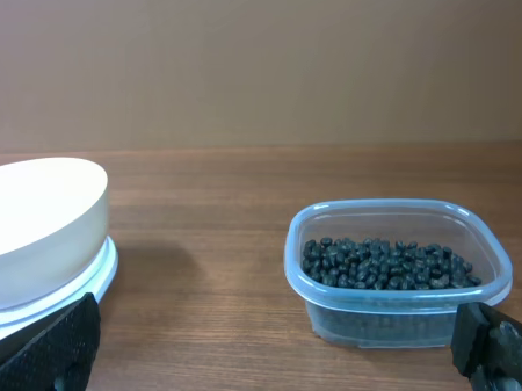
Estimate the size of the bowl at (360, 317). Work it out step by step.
Actual size ≈ 15.4 cm
Edges: (285, 273), (512, 273)
Size in the image = 512 - 285 = 227 px
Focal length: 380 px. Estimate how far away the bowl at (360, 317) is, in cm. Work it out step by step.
Depth = focal length × actual size / size in the image = 380 × 15.4 / 227 = 25.8 cm
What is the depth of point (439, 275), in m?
0.277
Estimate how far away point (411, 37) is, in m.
0.539
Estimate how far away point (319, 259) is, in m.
0.305
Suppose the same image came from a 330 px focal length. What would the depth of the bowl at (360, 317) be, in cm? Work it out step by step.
Depth = focal length × actual size / size in the image = 330 × 15.4 / 227 = 22.4 cm
